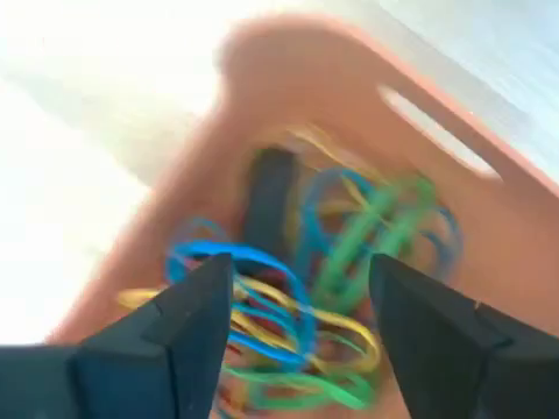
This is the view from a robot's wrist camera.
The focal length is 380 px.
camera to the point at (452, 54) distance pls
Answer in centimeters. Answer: The point at (452, 54) sits about 17.8 centimeters away.
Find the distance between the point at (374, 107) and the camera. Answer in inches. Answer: Close to 5.5 inches.
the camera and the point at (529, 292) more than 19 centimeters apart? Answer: no
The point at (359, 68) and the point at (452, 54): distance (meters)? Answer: Around 0.084 meters.
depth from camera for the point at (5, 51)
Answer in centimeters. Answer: Roughly 19.6 centimeters from the viewpoint.
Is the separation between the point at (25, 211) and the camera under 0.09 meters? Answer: no
